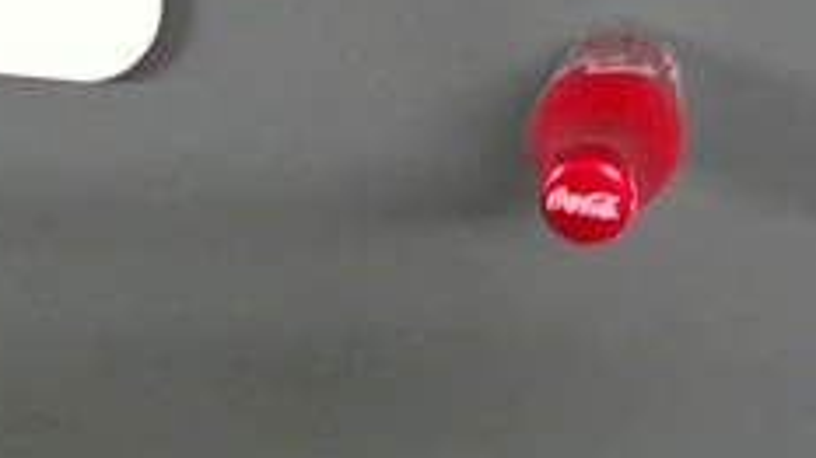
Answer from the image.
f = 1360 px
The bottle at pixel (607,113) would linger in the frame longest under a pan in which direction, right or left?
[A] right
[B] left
A
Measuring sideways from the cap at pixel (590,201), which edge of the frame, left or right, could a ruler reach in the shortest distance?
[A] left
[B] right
B
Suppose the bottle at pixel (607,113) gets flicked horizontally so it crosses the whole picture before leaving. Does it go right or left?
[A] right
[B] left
B
